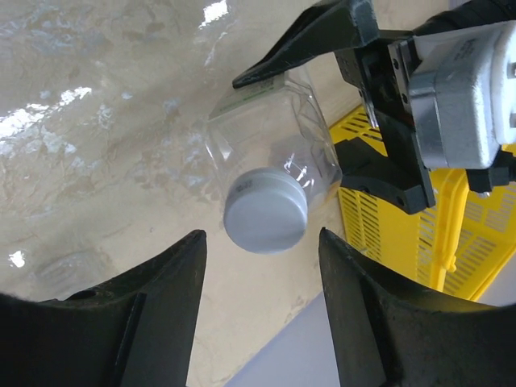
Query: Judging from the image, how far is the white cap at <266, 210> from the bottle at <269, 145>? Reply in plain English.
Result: About 5.5 centimeters, straight-line.
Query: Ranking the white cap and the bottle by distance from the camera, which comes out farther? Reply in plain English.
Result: The bottle is further.
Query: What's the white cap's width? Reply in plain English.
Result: 3.8 centimeters or so.
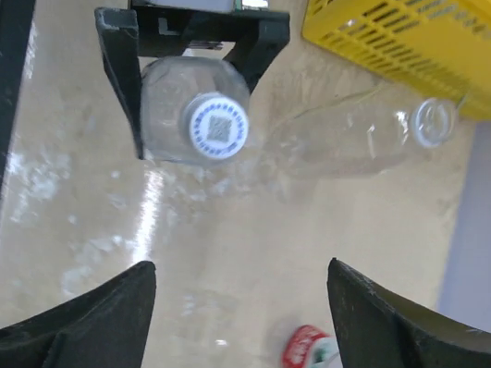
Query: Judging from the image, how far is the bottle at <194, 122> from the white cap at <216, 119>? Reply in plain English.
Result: About 1.1 centimeters, straight-line.
